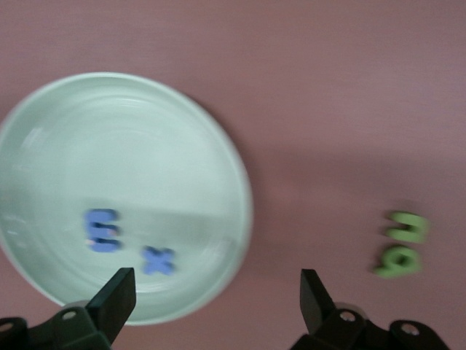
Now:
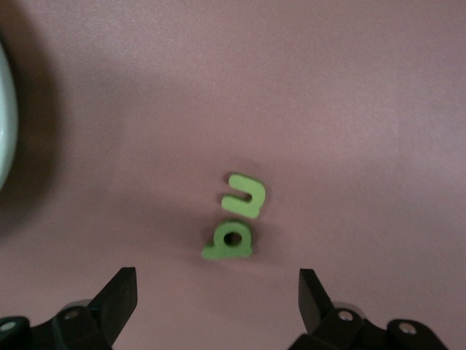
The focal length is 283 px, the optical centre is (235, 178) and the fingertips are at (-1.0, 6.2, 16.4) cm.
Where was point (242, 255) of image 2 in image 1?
[412, 271]
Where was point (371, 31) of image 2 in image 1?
out of view
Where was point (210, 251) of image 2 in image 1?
[385, 272]
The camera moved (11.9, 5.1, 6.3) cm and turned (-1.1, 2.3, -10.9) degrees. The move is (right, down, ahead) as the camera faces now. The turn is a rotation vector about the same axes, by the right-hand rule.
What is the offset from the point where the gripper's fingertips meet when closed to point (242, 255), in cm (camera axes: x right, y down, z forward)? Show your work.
Same point in image 1: (412, 271)
Lens distortion: small
Corrected for the turn = (412, 271) rotated by (1.1, -2.3, 10.9) degrees = (376, 293)
Disparity in x = 376 - 242 = 134 px
Pixels from centre = 376 - 235 = 141 px
Depth = (focal length · move right - pixels from centre · move ahead) / disparity = (283 · 11.9 - 141 · 6.3) / 134 = (3367.7 - 888.3) / 134 = 2479.4 / 134 = 18.5 cm
Right of the camera = (x - centre x) · depth / focal length = (242 - 235) · 18.5 / 283 = 0.5 cm
Down from the camera = (y - centre y) · depth / focal length = (255 - 178) · 18.5 / 283 = 5.0 cm
Offset = (right, down, depth) - fingertips = (0.5, 5.0, 18.5) - (-1.0, 6.2, 16.4) = (1.5, -1.2, 2.1) cm
If I closed now, would that point be between the fingertips? no
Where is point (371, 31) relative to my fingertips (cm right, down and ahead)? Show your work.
Same point in image 1: out of view, so can't triangulate
Estimated depth ≈ 15.3 cm
Right of the camera ≈ 7.5 cm
Down from the camera ≈ -8.0 cm
Offset = (right, down, depth) - fingertips = (7.5, -8.0, 15.3) - (-1.0, 6.2, 16.4) = (8.5, -14.2, -1.1) cm
If I closed now, would that point be between the fingertips? no
